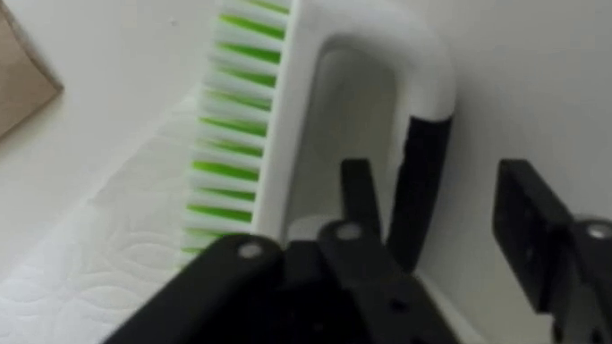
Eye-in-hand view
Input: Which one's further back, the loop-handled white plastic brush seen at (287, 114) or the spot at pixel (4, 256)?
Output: The spot at pixel (4, 256).
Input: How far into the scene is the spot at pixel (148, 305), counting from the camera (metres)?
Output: 0.106 metres.
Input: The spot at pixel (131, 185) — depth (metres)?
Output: 0.227 metres.
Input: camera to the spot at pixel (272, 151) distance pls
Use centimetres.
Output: 16.7 centimetres.
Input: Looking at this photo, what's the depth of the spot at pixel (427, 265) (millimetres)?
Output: 205 millimetres.
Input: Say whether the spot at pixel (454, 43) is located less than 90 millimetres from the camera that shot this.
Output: No.
